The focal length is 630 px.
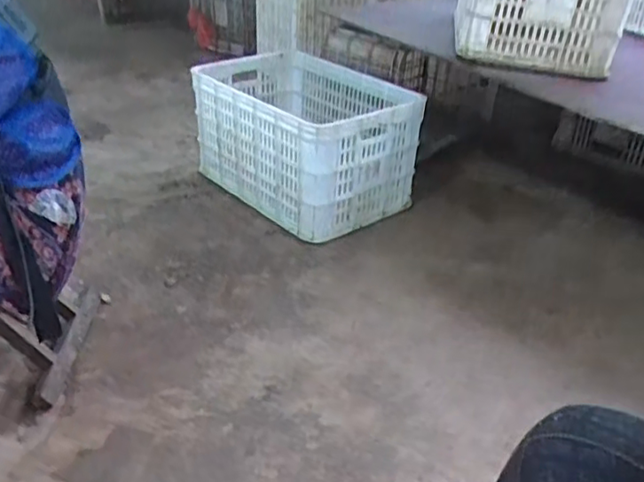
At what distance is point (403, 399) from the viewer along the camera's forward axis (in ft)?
3.552

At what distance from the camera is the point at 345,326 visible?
4.146ft

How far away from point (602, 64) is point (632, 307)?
0.564 metres

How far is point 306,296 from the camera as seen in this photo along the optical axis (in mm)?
1325

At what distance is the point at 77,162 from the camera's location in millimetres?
926

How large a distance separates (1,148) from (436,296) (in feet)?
2.995

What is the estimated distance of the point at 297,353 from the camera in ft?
3.841

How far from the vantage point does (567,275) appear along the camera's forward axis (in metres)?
1.456

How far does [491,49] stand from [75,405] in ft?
3.860

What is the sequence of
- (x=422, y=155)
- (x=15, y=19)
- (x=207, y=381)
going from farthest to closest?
(x=422, y=155) > (x=207, y=381) > (x=15, y=19)

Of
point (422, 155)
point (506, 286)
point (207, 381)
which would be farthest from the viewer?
point (422, 155)

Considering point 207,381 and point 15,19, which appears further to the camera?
point 207,381

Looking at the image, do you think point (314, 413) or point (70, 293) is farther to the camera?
point (70, 293)

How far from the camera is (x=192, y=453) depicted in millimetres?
944

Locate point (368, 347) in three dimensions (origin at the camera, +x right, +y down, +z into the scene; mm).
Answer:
(89, 204, 1217)

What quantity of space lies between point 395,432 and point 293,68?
115.9cm

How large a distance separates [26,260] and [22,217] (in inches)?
2.17

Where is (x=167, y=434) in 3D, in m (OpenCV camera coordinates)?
(-0.241, 0.301, 0.984)

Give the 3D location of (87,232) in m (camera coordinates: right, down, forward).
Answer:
(-0.552, -0.020, 1.481)

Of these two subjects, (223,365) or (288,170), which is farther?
(288,170)

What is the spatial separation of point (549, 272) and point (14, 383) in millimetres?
1129

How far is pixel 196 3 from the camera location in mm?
2643

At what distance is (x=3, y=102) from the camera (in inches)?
31.24
